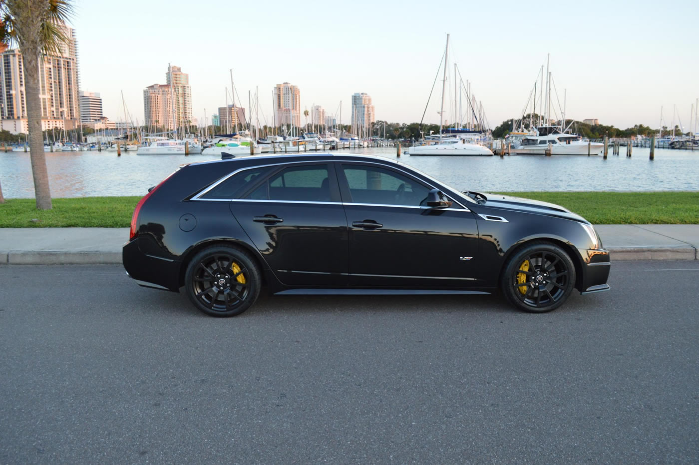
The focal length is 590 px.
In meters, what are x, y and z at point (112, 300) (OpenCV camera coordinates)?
(-2.61, 0.75, 6.48)

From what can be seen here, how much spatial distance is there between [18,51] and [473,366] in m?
14.2

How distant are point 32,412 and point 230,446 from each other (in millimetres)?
1398

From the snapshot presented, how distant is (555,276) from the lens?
19.7 ft

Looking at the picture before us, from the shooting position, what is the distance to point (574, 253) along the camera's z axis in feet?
19.7

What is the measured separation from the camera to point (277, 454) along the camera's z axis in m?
3.21

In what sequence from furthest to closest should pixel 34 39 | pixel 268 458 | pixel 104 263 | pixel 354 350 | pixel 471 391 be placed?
pixel 34 39 → pixel 104 263 → pixel 354 350 → pixel 471 391 → pixel 268 458

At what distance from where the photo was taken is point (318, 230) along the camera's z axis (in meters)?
5.86

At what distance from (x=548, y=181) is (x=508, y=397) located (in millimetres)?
34689

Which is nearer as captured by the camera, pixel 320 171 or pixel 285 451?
pixel 285 451

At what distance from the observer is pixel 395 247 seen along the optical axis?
19.2 ft

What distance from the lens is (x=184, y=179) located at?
6070 millimetres

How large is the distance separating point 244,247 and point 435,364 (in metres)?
2.34

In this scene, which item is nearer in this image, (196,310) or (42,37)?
(196,310)

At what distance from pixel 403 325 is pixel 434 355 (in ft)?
2.73

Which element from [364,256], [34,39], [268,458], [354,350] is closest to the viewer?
[268,458]

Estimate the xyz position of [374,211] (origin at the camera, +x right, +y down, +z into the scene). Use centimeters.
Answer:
(25, -21, 589)

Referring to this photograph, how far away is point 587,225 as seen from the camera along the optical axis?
613cm

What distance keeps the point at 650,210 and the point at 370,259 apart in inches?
374

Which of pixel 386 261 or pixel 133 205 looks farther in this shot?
pixel 133 205

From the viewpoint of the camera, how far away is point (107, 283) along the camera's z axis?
7270 mm

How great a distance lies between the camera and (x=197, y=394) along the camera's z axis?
4004 mm

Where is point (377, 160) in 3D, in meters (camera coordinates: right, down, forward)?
(0.29, -0.75, 6.14)
